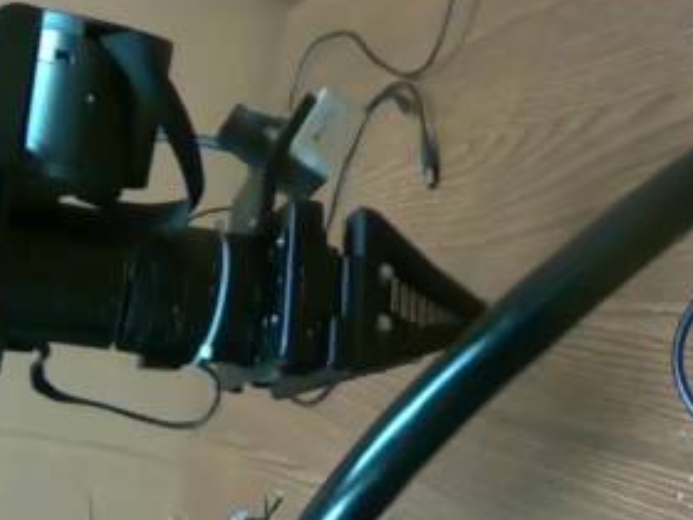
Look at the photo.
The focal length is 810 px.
Which one is closer up, point 421,65 or point 174,328? -> point 174,328
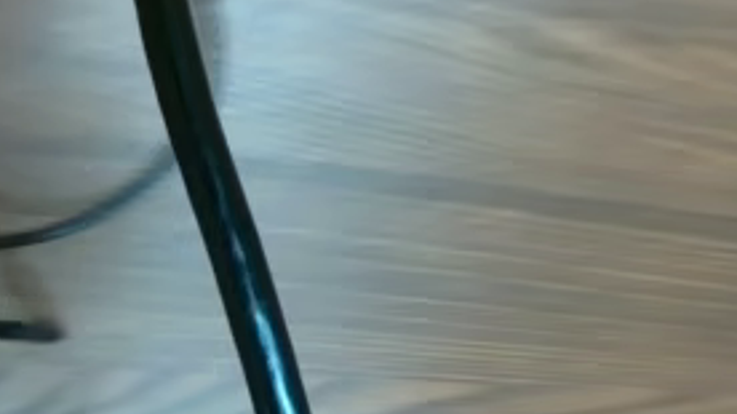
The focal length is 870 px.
Which one is closer up, point 695,89 or point 65,6? -> point 65,6
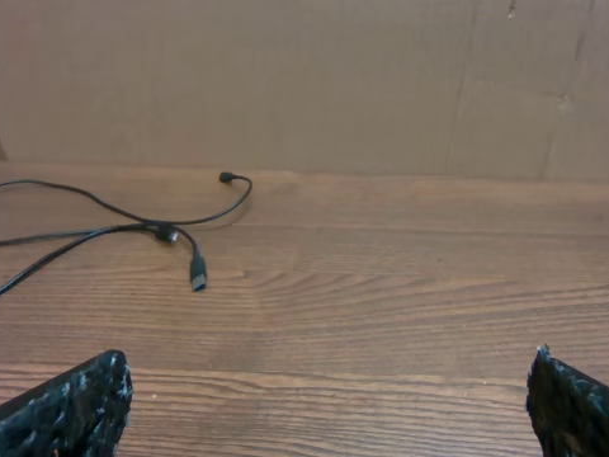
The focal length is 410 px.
Which one is closer up, point 47,67 or point 119,367? -> point 119,367
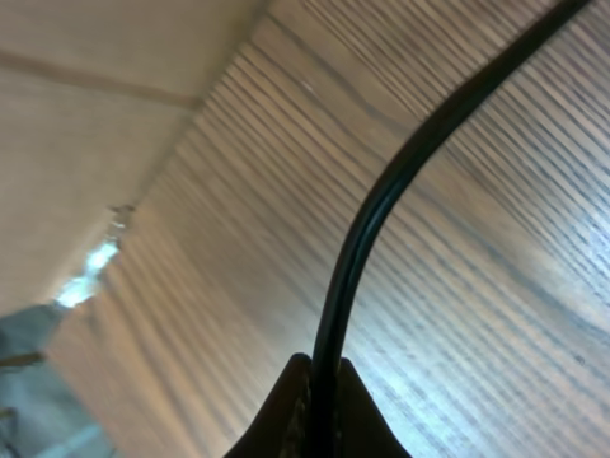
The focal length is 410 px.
Which one is closer up, point 116,209 or point 545,139? -> point 545,139
